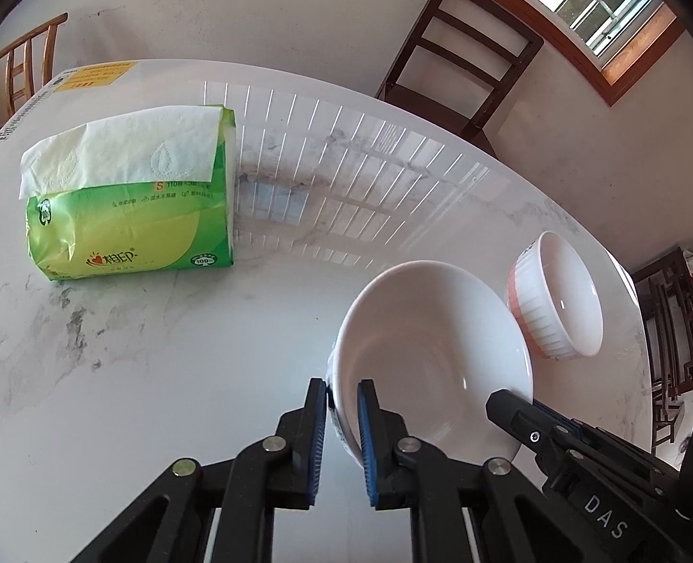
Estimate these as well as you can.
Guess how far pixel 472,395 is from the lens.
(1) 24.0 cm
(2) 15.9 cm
(2) 15.9 cm
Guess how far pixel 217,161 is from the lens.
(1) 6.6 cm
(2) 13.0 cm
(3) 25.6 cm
(2) 13.0 cm
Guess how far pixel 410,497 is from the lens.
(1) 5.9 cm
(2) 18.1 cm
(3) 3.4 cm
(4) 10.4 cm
(1) 5.9 cm
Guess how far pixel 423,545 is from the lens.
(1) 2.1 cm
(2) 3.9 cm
(2) 3.9 cm
